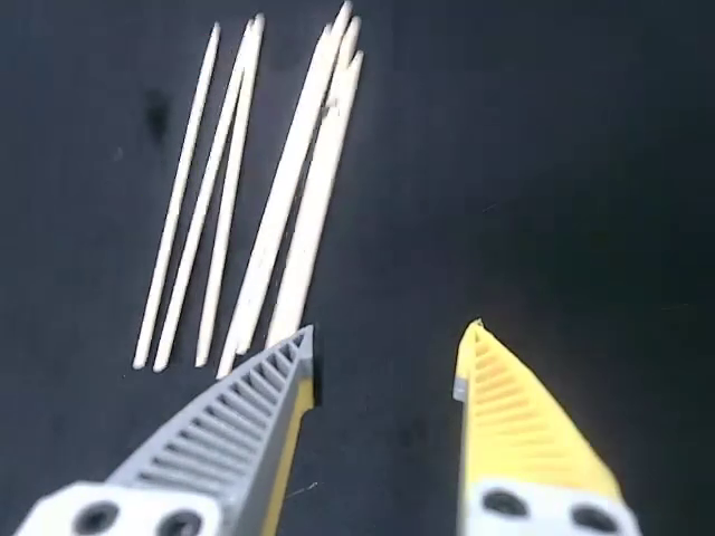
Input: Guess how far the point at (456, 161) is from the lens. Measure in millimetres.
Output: 252 millimetres
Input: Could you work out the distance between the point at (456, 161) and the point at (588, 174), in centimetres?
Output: 6.1 centimetres
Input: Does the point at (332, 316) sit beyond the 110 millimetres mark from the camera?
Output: yes
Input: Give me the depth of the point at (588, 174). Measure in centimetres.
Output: 24.1 centimetres
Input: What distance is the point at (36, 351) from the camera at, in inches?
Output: 11.1 inches
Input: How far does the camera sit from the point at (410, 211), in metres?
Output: 0.253 metres
